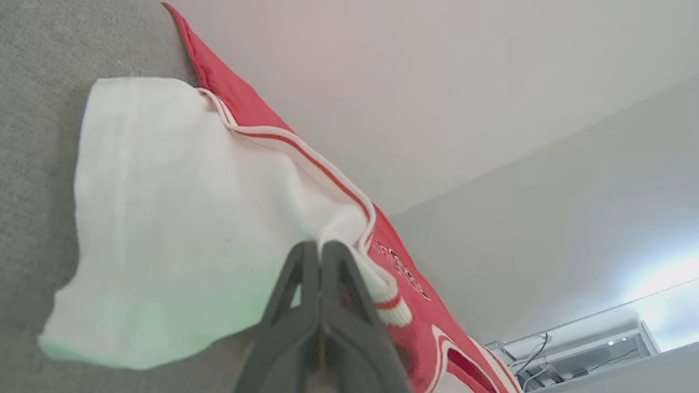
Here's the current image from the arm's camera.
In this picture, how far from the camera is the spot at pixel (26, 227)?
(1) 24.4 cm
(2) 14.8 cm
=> 2
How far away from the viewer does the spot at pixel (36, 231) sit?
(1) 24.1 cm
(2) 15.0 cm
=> 2
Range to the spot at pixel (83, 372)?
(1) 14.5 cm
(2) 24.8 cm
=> 1
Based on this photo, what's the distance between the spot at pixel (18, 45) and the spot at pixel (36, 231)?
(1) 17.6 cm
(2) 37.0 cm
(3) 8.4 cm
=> 3
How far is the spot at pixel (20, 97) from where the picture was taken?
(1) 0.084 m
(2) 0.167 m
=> 2
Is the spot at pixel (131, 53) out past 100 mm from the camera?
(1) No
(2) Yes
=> 2
